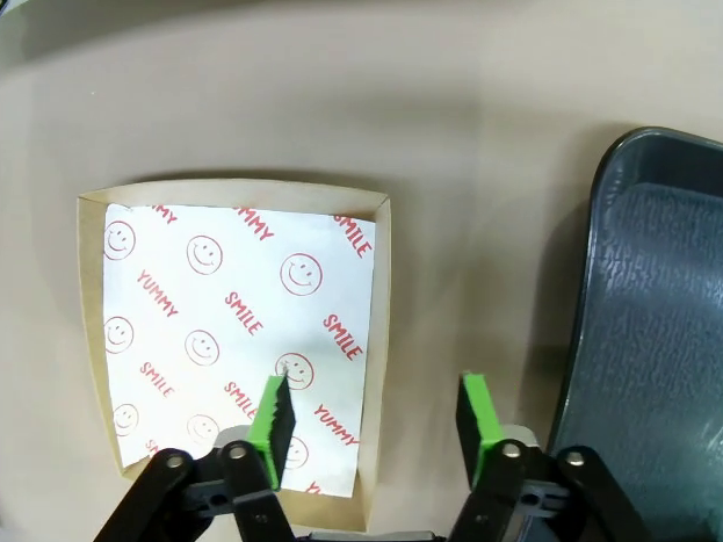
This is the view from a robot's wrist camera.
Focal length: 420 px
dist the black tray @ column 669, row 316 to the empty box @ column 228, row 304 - 19cm
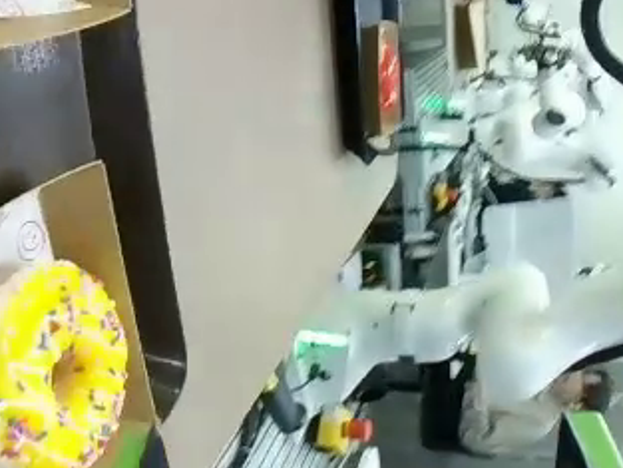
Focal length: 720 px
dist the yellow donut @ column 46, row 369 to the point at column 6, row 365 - 2cm
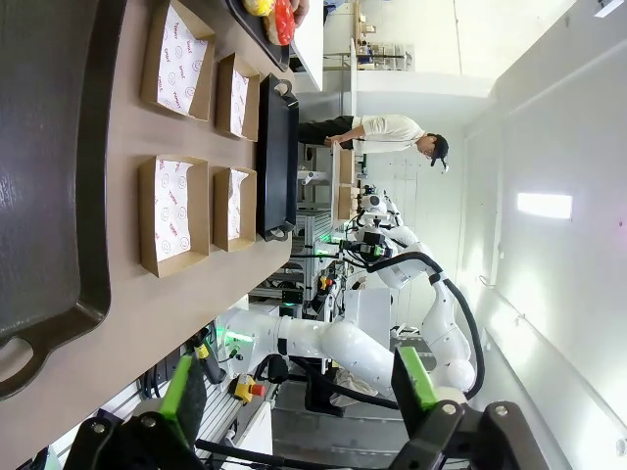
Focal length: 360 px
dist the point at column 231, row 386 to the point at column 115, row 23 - 101cm
